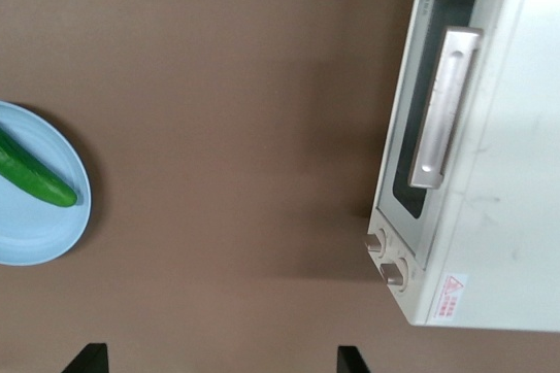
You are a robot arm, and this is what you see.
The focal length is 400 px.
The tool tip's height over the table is 0.40 m.
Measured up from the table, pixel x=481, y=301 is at 0.21 m.
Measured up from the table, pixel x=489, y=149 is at 0.21 m.
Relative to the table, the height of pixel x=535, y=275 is 0.21 m.
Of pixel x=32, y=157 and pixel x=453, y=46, pixel x=32, y=157 is lower.
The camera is 0.52 m above the table.
